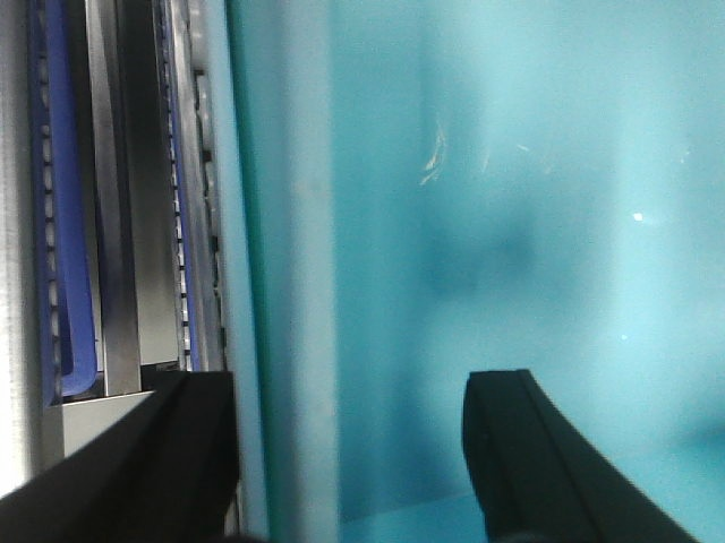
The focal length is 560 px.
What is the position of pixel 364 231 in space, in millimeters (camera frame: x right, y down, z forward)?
(5, -5, 188)

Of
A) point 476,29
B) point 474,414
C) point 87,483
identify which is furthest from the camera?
point 476,29

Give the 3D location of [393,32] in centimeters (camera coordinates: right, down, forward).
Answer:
(1.5, -6.9, 18.2)

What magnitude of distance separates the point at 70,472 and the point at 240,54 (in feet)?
0.220

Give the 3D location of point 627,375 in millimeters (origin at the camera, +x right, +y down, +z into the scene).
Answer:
(103, 48, 209)

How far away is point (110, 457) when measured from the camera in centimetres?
8.0

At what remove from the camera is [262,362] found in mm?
93

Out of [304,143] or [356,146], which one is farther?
[356,146]

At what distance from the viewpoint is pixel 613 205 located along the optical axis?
200 mm

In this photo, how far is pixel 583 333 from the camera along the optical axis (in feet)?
0.669

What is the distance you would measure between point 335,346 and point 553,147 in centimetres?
10.1

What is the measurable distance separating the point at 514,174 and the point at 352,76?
64mm

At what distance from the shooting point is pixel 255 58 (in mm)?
91

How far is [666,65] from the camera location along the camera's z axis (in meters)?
0.195

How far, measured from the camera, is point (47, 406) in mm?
234

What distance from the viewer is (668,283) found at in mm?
207

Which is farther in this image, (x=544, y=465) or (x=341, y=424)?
(x=341, y=424)

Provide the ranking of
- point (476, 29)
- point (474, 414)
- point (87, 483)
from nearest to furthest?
point (87, 483) < point (474, 414) < point (476, 29)

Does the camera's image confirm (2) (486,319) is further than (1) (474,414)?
Yes

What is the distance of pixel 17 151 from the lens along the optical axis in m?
0.229

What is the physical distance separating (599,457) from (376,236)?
0.376 ft

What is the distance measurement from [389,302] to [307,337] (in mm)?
102

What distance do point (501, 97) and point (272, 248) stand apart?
0.408 ft
